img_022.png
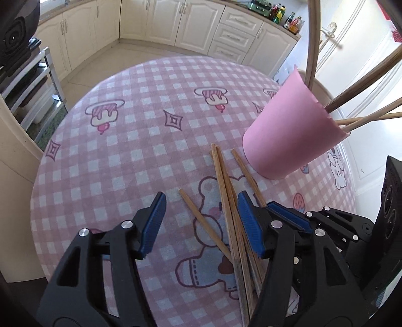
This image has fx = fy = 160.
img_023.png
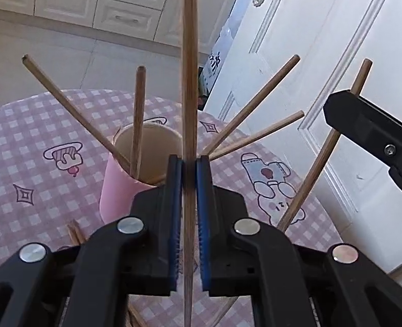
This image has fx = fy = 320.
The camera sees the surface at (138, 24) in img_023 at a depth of 69.7 inches.
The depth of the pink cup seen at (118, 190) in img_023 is 11.1 inches.
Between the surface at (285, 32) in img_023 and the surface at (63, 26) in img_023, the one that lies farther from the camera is the surface at (63, 26) in img_023.
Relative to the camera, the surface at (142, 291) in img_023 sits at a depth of 3.0 inches.
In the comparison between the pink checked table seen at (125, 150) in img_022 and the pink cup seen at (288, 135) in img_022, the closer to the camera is the pink cup.
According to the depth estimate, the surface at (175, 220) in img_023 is 3.5 inches from the camera.
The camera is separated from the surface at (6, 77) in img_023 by 51.8 inches.
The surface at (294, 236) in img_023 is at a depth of 16.4 inches.
